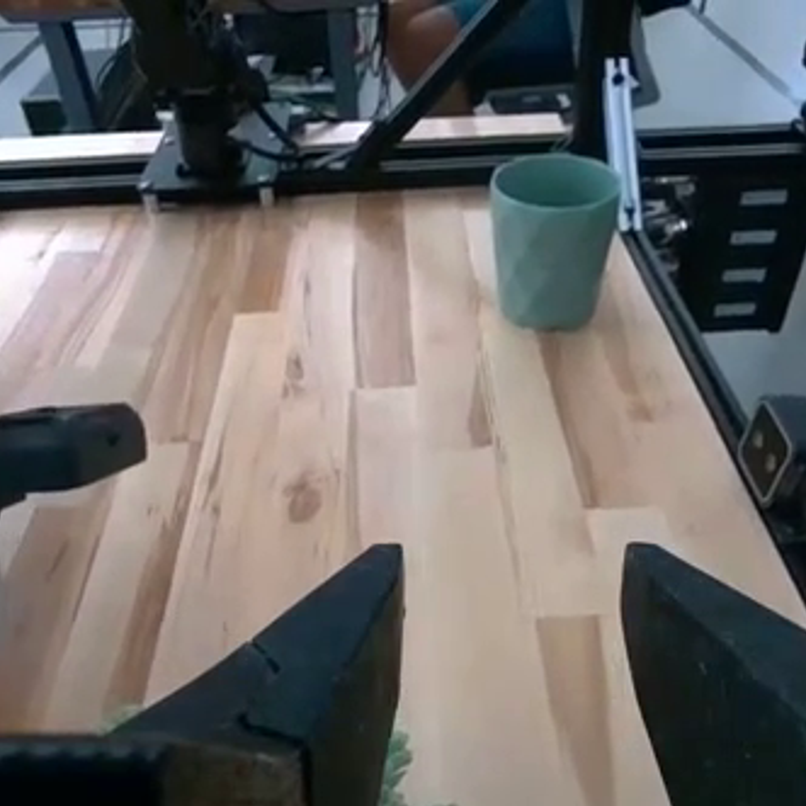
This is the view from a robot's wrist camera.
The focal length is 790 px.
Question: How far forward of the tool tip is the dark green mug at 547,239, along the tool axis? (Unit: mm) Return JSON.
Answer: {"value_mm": 436}

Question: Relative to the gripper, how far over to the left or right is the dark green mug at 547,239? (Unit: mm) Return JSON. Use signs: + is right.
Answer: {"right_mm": 51}

